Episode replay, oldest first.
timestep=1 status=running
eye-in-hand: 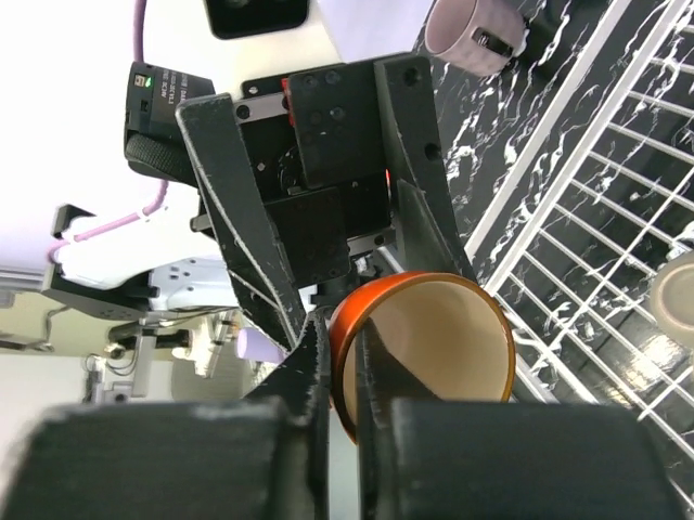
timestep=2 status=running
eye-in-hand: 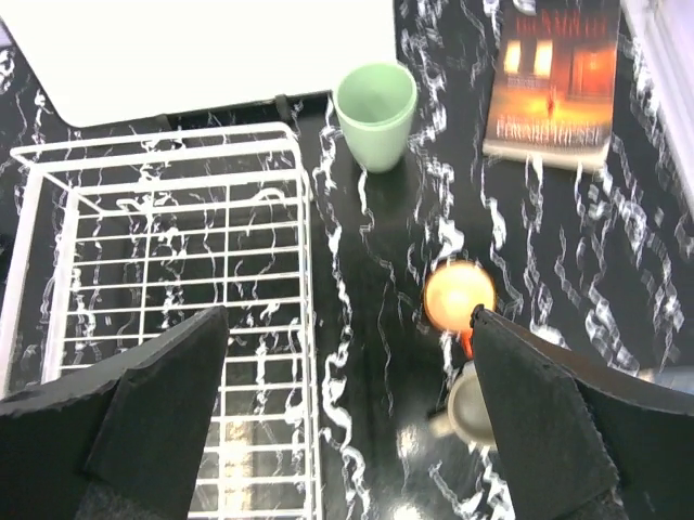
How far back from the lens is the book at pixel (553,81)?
48.4 centimetres
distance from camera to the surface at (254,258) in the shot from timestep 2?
47.2 centimetres
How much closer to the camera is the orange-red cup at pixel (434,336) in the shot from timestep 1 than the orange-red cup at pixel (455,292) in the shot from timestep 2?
22.8 centimetres
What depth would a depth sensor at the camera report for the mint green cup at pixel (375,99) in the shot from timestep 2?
45.0 centimetres
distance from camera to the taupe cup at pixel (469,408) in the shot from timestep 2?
39.4 centimetres
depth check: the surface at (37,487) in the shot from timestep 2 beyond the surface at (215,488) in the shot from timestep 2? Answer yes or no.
No
